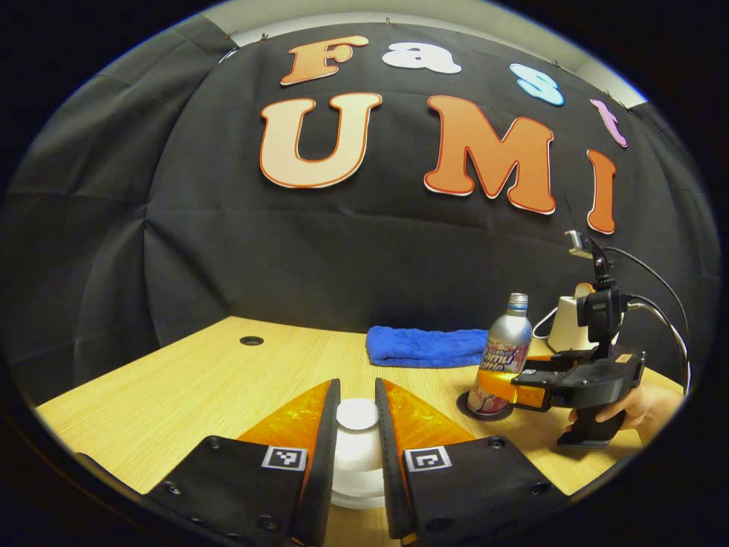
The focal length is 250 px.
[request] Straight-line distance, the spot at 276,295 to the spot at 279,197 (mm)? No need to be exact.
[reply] 290 millimetres
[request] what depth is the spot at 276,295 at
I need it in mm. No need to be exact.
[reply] 621 millimetres
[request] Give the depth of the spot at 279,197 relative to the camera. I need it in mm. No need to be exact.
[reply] 553 millimetres
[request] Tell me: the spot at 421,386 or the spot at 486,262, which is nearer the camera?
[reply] the spot at 421,386
